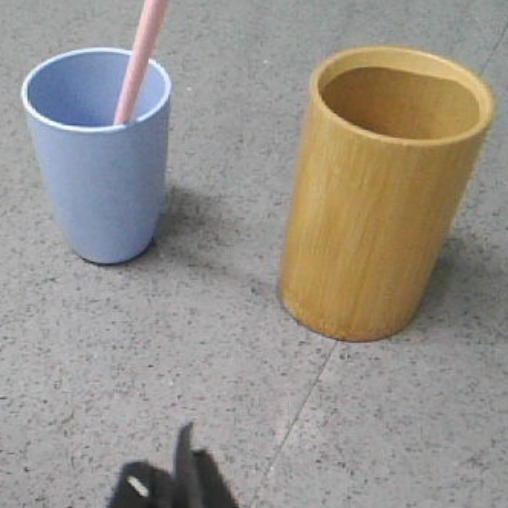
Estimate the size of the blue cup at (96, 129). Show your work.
Physical size ≈ 12.0 cm
Endpoints: (96, 48), (96, 262)
Apparent size = 262 - 48 = 214 px
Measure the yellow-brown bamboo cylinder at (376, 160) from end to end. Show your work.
Physical size ≈ 14.8 cm
Endpoints: (311, 328), (420, 51)
Apparent size = √((420 - 311)² + (328 - 51)²) = 298 px
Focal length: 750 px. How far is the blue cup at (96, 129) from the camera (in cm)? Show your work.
Distance = focal length · physical size / apparent size = 750 · 12.0 / 214 = 42.1 cm
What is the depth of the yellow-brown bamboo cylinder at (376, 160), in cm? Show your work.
Distance = focal length · physical size / apparent size = 750 · 14.8 / 298 = 37.2 cm
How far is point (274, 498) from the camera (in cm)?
35.0
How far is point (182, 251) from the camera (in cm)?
46.2
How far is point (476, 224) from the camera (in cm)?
47.4
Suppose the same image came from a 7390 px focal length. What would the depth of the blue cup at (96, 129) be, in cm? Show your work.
Distance = focal length · physical size / apparent size = 7390 · 12.0 / 214 = 414.4 cm
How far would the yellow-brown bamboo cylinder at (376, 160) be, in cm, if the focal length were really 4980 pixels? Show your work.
Distance = focal length · physical size / apparent size = 4980 · 14.8 / 298 = 247.3 cm
